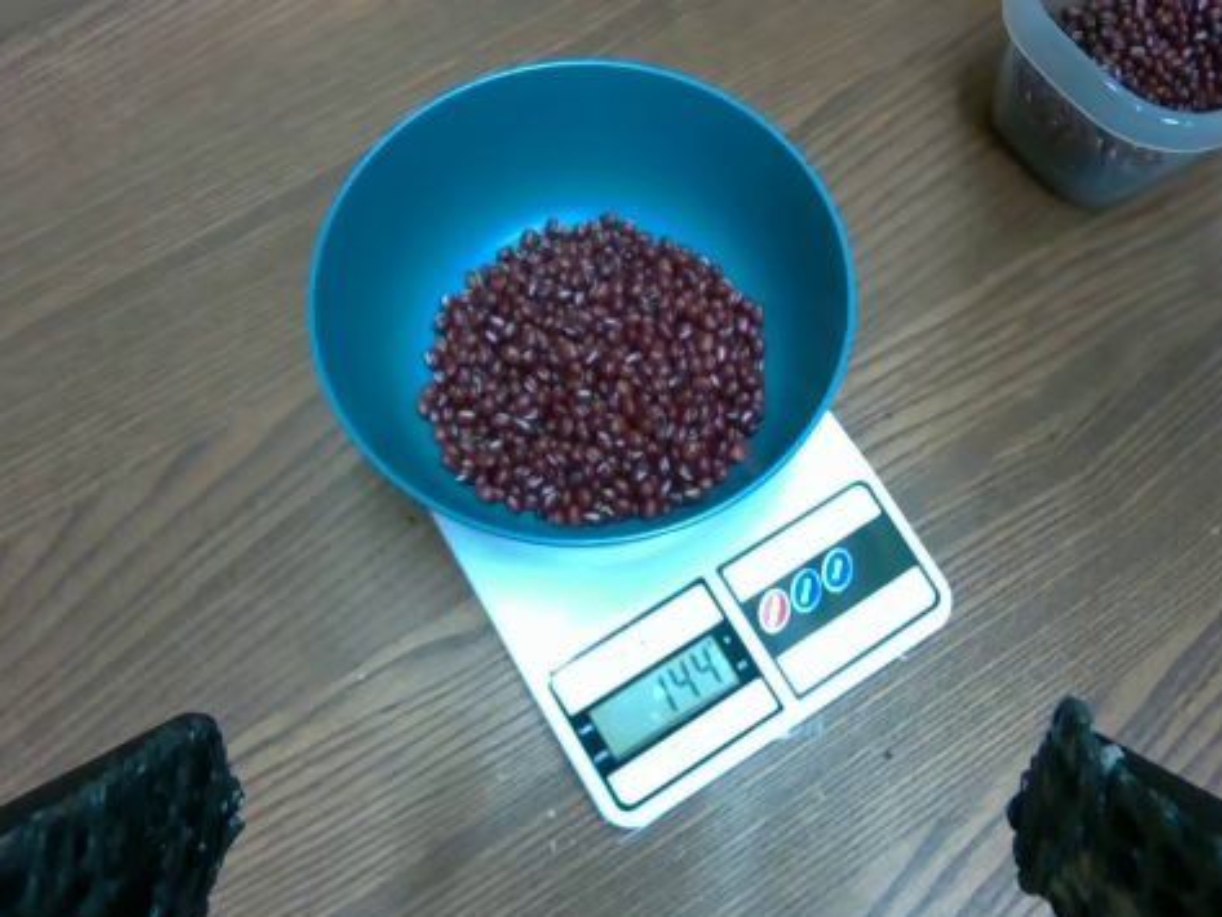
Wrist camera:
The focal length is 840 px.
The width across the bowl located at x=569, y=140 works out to 168 mm.
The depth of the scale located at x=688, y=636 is 308 mm.
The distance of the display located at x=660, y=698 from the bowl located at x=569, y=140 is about 207 mm.
